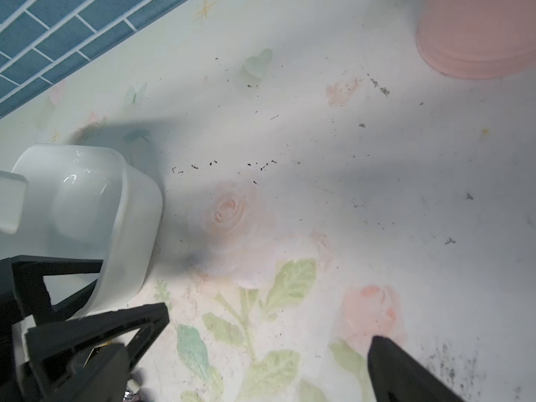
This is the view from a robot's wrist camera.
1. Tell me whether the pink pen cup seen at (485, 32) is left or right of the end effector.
right
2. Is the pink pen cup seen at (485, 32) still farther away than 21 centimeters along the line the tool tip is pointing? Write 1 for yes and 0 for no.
0
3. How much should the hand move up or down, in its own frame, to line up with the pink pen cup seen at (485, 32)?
up 11.0 centimeters
